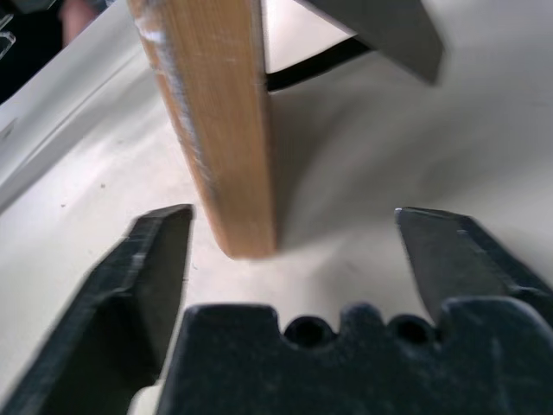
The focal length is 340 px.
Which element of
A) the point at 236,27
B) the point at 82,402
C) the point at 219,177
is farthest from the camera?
the point at 219,177

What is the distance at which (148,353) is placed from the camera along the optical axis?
0.07 m

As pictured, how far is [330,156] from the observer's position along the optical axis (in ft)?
0.50

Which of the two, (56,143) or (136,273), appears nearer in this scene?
(136,273)

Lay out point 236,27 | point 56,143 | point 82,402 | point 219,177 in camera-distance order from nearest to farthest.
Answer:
point 82,402
point 236,27
point 219,177
point 56,143

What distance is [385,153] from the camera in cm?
14.1

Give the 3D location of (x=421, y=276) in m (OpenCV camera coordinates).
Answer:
(0.040, 0.019, 0.092)

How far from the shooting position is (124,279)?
6.3cm

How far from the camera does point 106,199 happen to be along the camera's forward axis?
0.760 feet

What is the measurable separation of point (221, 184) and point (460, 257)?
0.07 metres

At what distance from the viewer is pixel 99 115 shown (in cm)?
33.6

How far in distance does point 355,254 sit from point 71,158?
0.29 meters

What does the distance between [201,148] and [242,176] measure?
0.01 m

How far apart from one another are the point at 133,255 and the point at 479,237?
0.07m

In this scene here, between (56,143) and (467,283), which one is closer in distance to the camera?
(467,283)

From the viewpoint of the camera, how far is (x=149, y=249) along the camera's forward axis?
0.231 feet

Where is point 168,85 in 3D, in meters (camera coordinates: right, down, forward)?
(-0.027, -0.031, 0.086)

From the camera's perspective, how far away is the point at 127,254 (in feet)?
0.23

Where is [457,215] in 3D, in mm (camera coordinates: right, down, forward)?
(45, 2, 82)

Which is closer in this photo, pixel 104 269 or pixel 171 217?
pixel 104 269

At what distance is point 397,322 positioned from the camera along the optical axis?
6.0cm

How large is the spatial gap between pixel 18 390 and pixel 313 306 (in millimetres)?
90

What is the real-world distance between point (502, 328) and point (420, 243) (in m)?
0.04
